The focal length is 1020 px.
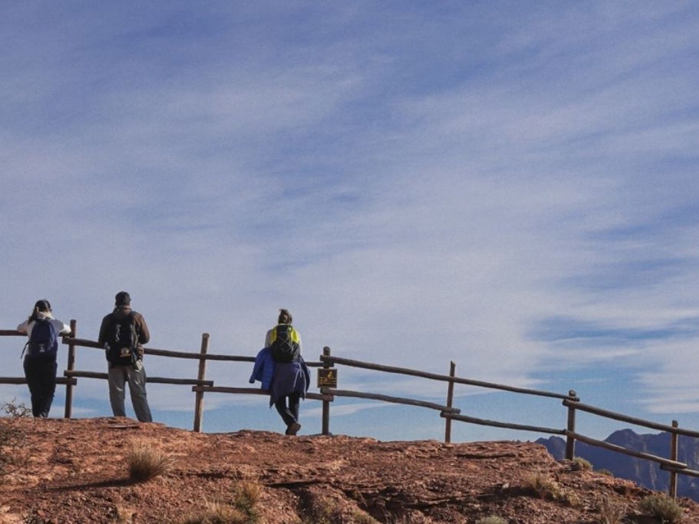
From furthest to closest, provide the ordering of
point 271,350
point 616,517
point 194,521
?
point 271,350
point 616,517
point 194,521

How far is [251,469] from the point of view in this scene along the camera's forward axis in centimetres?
1380

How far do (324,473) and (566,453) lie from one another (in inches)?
228

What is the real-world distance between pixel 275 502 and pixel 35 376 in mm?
5885

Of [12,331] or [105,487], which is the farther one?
[12,331]

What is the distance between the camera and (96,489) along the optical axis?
1260 centimetres

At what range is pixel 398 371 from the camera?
19.7m

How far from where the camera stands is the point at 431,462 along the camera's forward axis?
51.0 feet

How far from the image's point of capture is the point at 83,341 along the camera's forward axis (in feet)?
59.6

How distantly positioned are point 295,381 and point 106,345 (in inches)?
126

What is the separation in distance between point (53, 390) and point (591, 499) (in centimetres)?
886

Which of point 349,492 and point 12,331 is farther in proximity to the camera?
point 12,331

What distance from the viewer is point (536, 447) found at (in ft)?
56.3

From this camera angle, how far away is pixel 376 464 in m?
15.0

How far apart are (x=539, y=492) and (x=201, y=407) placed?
7.01 meters

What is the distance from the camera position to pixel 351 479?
45.8ft

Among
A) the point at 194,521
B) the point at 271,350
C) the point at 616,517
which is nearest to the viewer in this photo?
the point at 194,521

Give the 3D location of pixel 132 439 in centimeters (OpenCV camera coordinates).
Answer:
(-313, 256, 1460)

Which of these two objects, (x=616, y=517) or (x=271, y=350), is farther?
(x=271, y=350)

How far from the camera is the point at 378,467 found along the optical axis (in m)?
14.8

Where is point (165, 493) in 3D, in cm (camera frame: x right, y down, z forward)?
(-231, 291, 1270)

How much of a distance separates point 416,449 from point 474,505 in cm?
270

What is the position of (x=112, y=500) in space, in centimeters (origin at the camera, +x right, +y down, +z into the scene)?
(-287, 290, 1230)
